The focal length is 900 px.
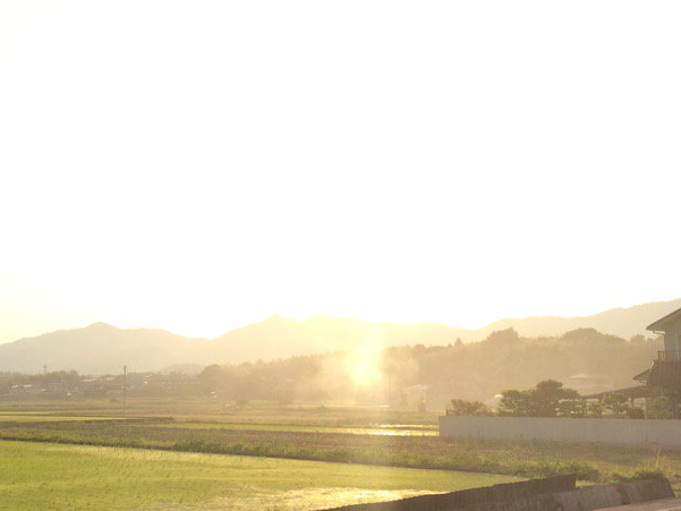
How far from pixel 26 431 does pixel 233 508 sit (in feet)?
159

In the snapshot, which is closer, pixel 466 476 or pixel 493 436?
pixel 466 476

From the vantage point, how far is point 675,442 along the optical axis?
1883 inches

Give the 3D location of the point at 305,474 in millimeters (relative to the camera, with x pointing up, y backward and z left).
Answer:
(-7488, -31016, 1238)

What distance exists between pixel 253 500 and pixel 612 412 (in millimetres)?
44842

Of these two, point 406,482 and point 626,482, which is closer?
point 626,482

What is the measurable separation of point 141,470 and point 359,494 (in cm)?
1082

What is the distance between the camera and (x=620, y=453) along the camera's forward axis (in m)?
43.9

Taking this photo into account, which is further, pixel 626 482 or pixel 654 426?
pixel 654 426

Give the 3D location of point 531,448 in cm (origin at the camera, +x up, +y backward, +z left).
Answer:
(-999, -4806, -984)

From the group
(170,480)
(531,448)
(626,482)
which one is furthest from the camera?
(531,448)

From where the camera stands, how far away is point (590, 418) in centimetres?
5318

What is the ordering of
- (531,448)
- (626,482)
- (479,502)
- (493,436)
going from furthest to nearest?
(493,436)
(531,448)
(626,482)
(479,502)

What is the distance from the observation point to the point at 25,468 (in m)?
31.9

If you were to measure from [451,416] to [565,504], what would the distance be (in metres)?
41.1

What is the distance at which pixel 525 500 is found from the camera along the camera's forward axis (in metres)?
19.0

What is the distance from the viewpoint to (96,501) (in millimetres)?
20785

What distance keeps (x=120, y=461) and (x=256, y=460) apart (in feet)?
18.8

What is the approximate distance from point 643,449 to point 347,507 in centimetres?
3559

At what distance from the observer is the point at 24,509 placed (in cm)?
1921

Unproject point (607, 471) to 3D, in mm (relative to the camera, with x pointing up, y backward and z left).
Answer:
(-7391, -31904, -9064)

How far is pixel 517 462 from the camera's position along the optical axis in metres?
33.7

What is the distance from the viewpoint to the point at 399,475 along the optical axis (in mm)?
30753
